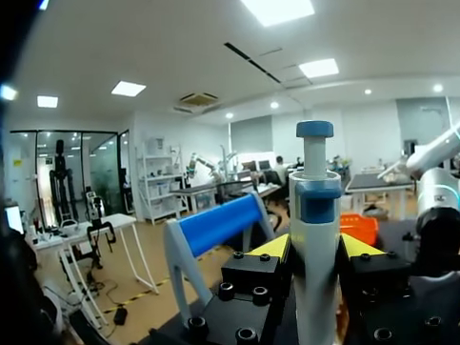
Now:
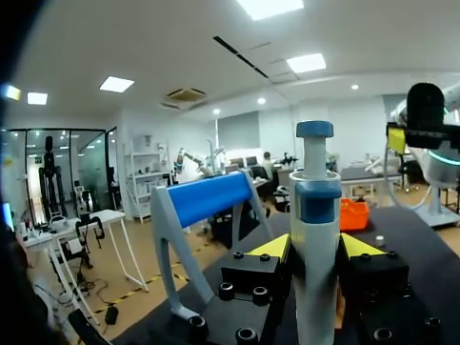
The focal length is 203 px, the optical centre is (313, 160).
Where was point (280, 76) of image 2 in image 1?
[293, 81]
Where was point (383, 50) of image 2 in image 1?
[395, 55]
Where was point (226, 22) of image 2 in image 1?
[236, 28]
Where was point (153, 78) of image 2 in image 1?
[165, 83]
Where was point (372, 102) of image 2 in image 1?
[386, 106]
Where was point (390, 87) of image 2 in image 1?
[404, 91]
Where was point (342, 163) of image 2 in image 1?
[354, 168]
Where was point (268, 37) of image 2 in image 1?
[279, 43]
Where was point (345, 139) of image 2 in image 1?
[358, 144]
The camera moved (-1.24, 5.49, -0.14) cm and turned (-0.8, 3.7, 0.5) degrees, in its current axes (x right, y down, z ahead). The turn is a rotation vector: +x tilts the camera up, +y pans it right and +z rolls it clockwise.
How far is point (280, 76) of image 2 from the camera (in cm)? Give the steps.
Same point in image 1: (293, 81)
Lens distortion: too large to triangulate
Depth ≈ 380.0 cm
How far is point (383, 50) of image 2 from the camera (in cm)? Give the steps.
Same point in image 1: (395, 55)
Lens distortion: too large to triangulate
Depth ≈ 293.4 cm
